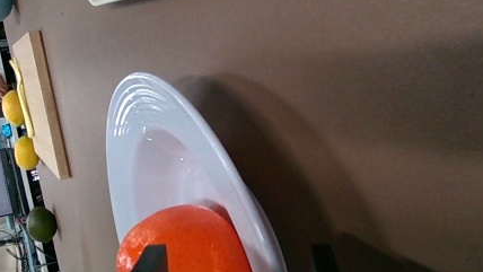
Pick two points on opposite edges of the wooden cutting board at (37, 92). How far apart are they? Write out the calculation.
Real size ≈ 23.8 cm
Edge pixels: (25, 35), (54, 174)
Size in pixels = √((54 − 25)² + (174 − 35)²) = 142 px
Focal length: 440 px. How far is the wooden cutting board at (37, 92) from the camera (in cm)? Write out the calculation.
Distance = focal length × real size / size in pixels = 440 × 23.8 / 142 = 73.7 cm
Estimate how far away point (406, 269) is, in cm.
14.1
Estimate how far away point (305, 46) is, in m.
0.161
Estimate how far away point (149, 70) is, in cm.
30.1
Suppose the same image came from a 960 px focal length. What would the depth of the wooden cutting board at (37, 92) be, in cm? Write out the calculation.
Distance = focal length × real size / size in pixels = 960 × 23.8 / 142 = 160.9 cm
